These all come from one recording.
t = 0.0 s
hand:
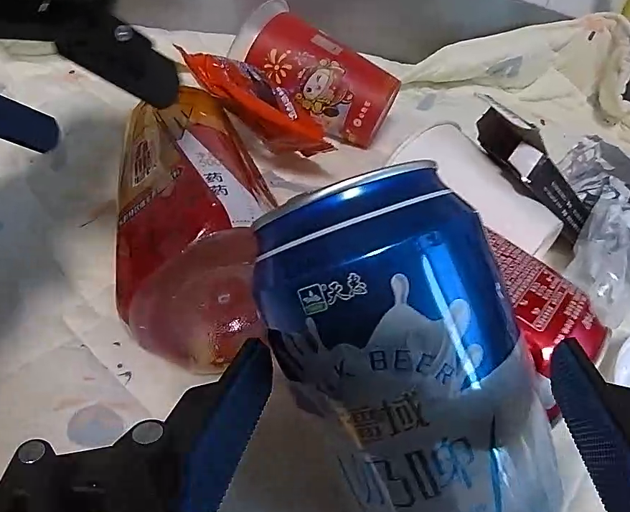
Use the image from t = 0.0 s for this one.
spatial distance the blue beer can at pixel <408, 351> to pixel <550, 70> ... 483 mm
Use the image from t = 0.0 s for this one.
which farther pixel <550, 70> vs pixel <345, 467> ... pixel <550, 70>
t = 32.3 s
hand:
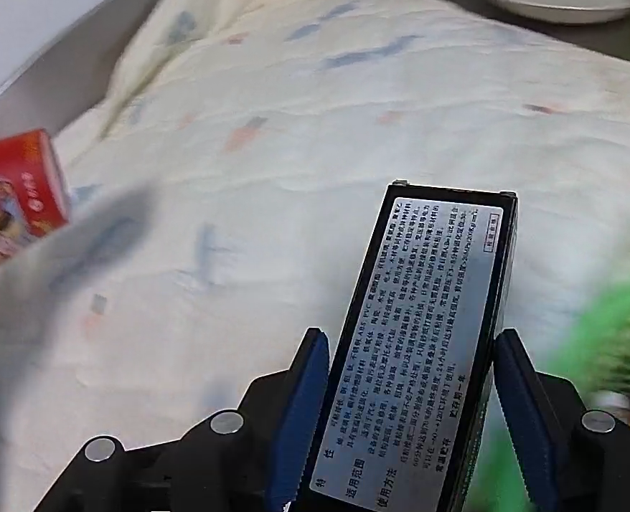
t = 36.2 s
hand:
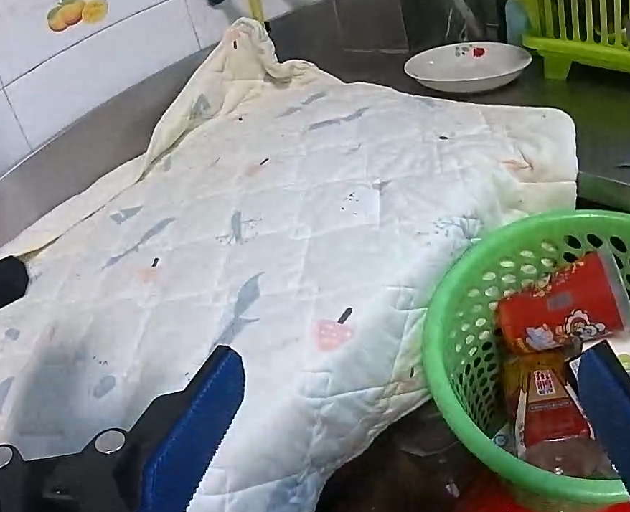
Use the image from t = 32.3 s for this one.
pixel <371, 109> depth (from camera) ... 295 mm
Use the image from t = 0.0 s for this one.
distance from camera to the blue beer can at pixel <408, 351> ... 86 mm
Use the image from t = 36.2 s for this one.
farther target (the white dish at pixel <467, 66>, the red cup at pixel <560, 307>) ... the white dish
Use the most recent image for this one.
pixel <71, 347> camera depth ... 364 mm
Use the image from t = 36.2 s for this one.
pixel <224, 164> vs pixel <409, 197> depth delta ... 175 mm
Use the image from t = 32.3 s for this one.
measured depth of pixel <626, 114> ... 214 mm
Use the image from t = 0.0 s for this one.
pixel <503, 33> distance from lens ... 396 mm
